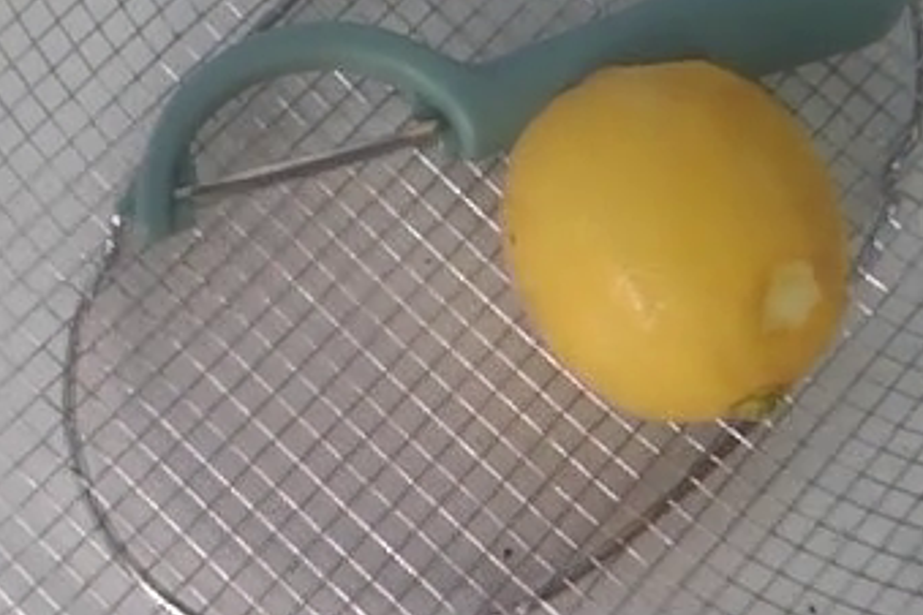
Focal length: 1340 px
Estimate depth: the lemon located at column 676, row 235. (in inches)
about 8.8 in
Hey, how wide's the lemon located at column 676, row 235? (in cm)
about 5.7 cm
